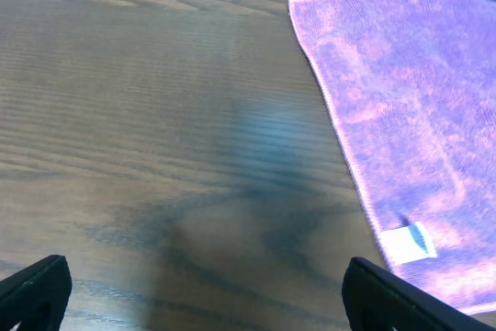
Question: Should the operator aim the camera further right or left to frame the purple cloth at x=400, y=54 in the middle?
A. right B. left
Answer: A

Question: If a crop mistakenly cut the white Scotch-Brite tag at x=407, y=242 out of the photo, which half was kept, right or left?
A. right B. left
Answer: B

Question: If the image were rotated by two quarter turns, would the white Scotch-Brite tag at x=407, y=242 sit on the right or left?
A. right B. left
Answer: B

